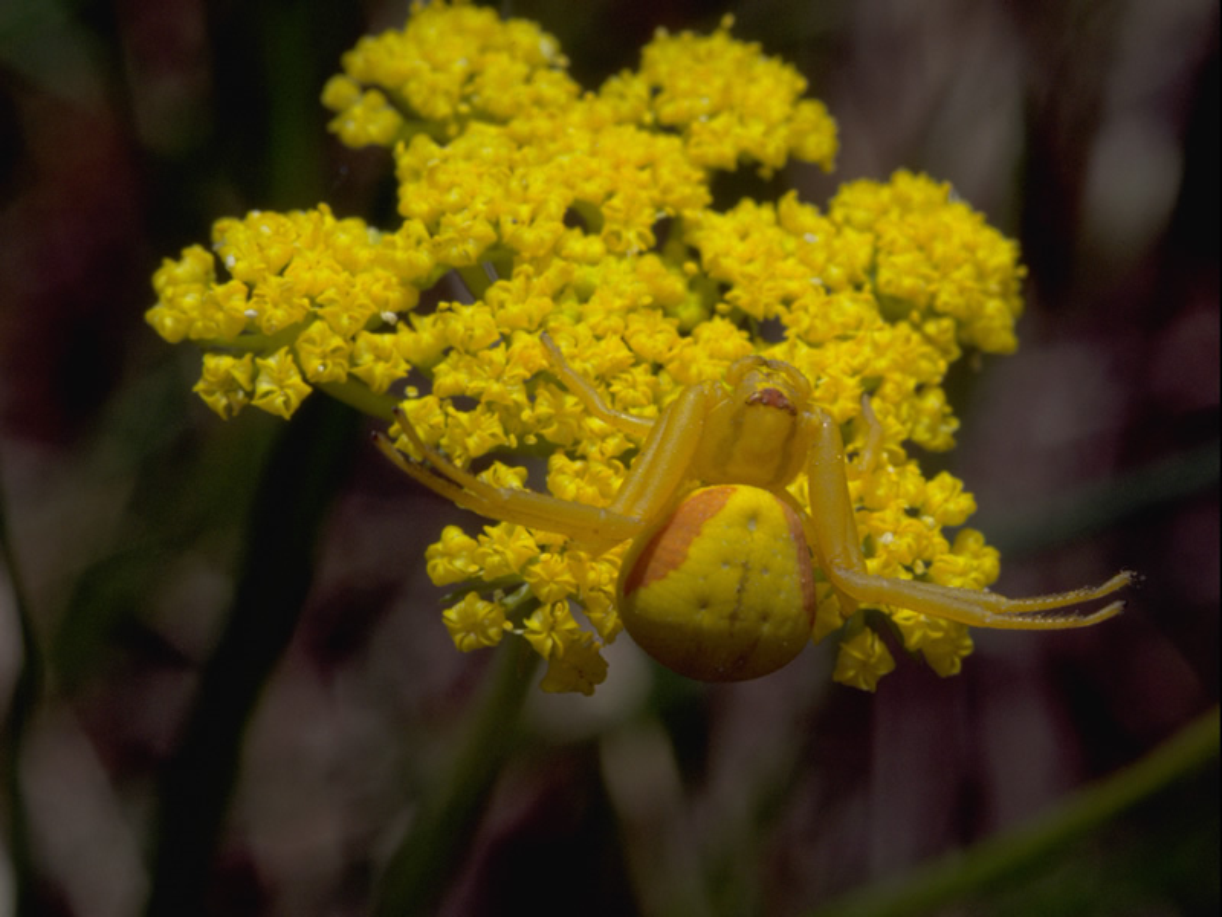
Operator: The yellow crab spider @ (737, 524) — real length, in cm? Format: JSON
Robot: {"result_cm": 2.1}
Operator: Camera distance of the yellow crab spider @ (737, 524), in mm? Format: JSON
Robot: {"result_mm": 41}
